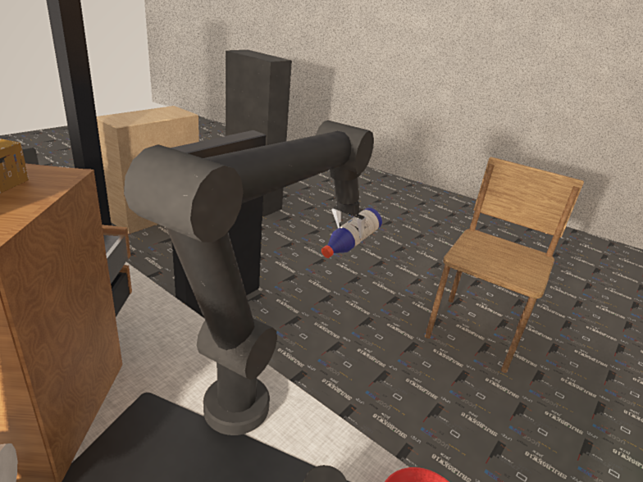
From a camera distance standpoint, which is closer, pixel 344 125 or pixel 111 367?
pixel 111 367

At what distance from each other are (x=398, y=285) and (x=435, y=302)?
50.2 centimetres

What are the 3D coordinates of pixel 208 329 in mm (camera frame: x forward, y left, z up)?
(835, 204, -161)

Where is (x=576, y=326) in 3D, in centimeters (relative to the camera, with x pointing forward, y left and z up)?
(252.4, -140.1, -46.9)

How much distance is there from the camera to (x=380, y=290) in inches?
103.58

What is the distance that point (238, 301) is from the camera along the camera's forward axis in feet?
2.429

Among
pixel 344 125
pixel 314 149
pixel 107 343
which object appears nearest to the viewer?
pixel 314 149

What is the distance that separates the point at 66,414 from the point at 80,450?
4.27 inches

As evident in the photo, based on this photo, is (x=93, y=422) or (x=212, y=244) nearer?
(x=212, y=244)

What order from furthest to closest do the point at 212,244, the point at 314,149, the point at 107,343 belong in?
the point at 107,343 → the point at 314,149 → the point at 212,244

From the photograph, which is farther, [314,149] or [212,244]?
[314,149]

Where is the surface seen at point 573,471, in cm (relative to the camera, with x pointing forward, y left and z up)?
(172.8, -94.7, -86.6)

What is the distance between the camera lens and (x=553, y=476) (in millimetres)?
1701

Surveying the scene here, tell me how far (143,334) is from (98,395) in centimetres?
22.2

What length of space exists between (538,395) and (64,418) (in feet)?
6.329

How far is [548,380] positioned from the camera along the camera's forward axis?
213.5 centimetres

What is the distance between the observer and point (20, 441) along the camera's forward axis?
725 mm

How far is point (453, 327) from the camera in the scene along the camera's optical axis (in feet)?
7.895

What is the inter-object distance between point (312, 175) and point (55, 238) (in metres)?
0.446

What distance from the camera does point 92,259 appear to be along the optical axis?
828mm

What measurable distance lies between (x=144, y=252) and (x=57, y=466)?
2077mm

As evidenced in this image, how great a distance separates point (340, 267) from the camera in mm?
2800

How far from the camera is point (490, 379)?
2107 millimetres
